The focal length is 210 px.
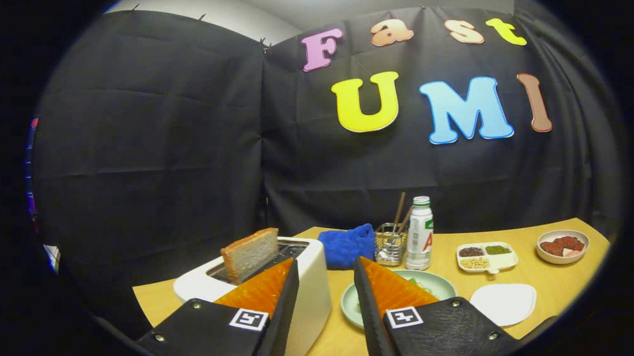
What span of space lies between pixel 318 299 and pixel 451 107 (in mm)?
849

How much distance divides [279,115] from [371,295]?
3.735ft

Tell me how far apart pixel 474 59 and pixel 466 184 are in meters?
0.659

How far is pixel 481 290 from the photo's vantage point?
22.7 centimetres

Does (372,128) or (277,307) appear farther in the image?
(372,128)

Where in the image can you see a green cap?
(422, 203)

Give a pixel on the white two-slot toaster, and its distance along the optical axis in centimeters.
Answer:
(313,296), 22.6 centimeters

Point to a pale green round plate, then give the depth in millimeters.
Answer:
(437, 284), 303 millimeters

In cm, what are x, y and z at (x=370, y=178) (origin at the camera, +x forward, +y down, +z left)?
(85.6, 0.5, -22.5)

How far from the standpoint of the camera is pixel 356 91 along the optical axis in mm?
869

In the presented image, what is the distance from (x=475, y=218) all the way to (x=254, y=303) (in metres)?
0.861

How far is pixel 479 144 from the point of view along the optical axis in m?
0.599

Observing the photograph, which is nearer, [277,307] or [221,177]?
[277,307]

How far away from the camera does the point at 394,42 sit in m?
0.752

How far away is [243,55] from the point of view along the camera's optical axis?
102.2 cm

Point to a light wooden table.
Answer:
(335, 346)

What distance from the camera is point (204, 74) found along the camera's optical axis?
830mm

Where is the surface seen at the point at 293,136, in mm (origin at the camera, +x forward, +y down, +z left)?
(1050, -249, 124)

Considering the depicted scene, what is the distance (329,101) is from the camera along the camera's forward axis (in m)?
0.940

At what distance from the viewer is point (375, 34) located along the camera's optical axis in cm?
80.4

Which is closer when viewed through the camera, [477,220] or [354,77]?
[477,220]
